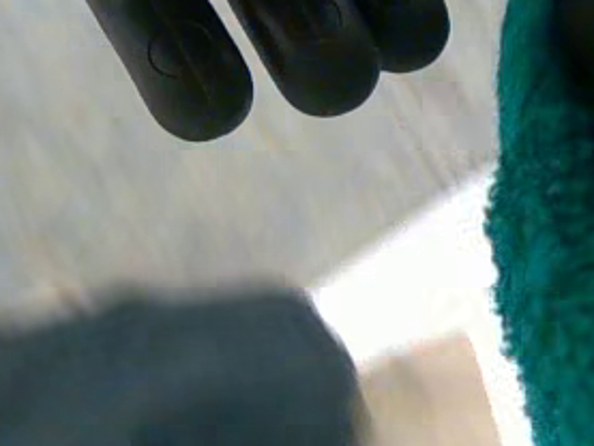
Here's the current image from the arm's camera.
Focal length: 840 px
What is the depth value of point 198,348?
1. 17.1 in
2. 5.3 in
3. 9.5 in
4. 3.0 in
1
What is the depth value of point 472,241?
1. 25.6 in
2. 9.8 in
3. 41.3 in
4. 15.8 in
1
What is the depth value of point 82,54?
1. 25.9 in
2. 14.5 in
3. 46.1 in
1
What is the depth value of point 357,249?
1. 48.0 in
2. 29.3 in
2
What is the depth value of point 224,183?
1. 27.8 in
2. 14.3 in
1
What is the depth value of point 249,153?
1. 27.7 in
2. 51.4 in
1
